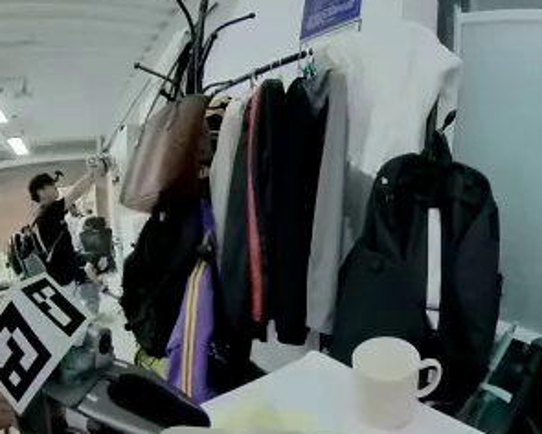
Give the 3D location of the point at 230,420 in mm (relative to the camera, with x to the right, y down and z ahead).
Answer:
(-70, 263, 314)

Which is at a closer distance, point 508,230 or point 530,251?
point 530,251

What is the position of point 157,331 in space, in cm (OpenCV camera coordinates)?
(-39.9, 35.7, 88.9)

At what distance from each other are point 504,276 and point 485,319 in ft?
2.051

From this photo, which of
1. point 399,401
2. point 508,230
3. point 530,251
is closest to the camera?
point 399,401

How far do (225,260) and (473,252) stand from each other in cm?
60.9

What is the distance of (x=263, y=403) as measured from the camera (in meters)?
0.344

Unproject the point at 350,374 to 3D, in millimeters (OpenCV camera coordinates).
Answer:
(119, 246, 379)

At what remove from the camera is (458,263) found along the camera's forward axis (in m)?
0.421

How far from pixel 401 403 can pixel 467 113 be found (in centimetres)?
111.2

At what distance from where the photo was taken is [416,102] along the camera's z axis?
594 mm

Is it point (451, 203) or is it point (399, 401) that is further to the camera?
point (451, 203)

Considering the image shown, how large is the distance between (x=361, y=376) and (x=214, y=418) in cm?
21.4

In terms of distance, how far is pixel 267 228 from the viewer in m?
0.736

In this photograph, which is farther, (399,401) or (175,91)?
(175,91)

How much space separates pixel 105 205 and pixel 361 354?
227.18 inches

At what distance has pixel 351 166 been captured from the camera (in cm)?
69.0

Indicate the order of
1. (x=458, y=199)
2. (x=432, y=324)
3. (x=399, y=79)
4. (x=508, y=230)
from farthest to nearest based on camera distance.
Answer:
(x=508, y=230), (x=399, y=79), (x=458, y=199), (x=432, y=324)

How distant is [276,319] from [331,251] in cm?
25.8

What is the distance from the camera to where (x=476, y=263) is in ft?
1.332

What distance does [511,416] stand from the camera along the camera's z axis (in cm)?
14.3

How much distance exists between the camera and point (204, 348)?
77.1 centimetres

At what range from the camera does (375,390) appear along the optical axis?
0.835ft
